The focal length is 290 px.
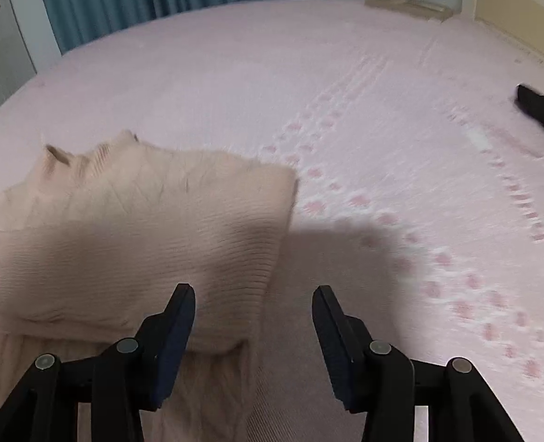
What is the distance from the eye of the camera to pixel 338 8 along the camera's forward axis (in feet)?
2.679

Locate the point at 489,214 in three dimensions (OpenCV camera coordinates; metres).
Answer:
(0.189, -0.005, 0.198)

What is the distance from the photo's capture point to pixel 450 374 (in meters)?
0.063

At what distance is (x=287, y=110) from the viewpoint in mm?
312

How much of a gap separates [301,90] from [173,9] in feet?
5.589

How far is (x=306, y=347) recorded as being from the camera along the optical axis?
0.491 ft

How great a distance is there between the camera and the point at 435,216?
20.2 centimetres

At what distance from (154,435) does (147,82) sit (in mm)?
492

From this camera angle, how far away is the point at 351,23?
63.1 centimetres

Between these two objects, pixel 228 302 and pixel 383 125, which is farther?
pixel 383 125

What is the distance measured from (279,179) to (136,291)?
12.3cm

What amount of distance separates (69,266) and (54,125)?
36.9 centimetres

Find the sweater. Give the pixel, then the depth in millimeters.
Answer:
(118, 246), 175 millimeters

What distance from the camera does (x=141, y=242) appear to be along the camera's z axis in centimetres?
17.7

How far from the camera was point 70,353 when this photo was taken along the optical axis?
138mm

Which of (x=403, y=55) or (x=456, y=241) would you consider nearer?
(x=456, y=241)

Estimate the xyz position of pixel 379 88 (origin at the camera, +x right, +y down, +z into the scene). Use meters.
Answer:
(0.149, -0.179, 0.345)

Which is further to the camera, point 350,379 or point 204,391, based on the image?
point 204,391
